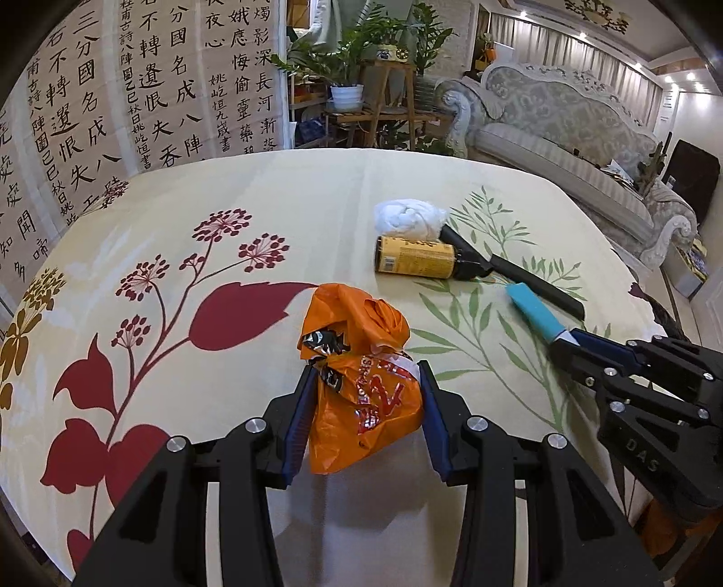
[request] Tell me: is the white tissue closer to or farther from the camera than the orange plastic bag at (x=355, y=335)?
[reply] farther
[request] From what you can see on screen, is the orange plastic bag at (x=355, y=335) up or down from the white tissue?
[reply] down
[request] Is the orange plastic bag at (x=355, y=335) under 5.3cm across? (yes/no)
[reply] yes
